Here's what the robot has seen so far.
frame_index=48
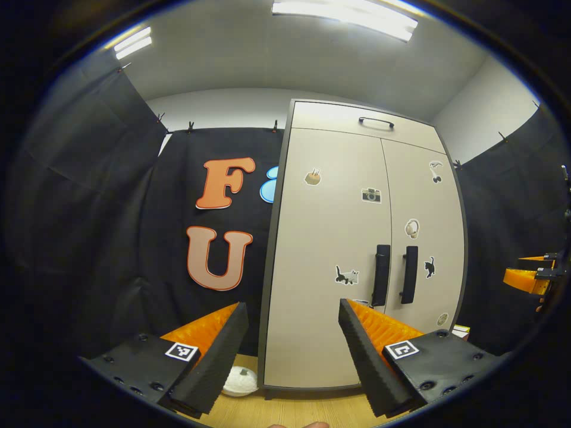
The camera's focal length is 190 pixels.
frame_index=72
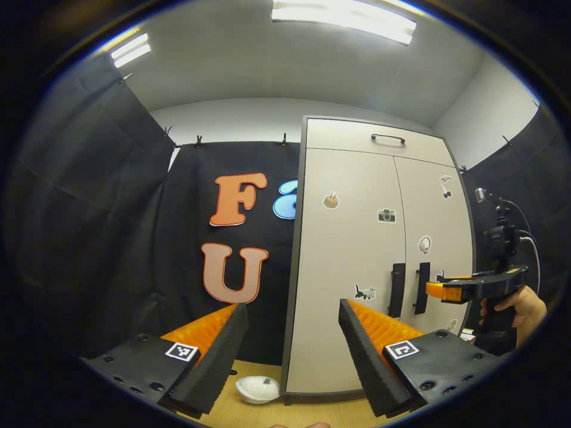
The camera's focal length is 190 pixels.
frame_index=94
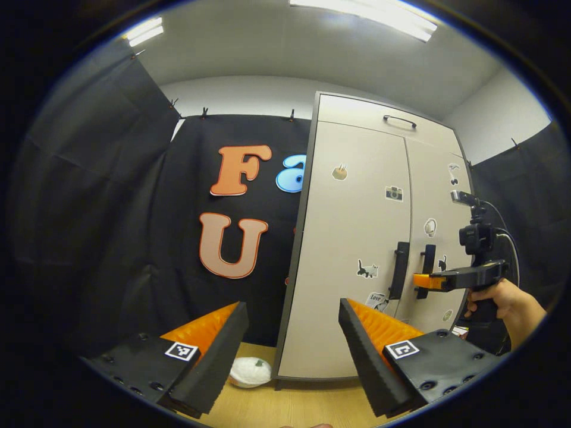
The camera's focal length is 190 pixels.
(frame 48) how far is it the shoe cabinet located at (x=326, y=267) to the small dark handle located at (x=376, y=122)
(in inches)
20.4 in
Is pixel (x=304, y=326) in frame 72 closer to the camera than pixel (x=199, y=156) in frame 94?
yes
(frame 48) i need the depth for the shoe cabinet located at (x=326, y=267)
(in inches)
14.5 in
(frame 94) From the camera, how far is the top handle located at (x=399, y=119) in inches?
18.0 in
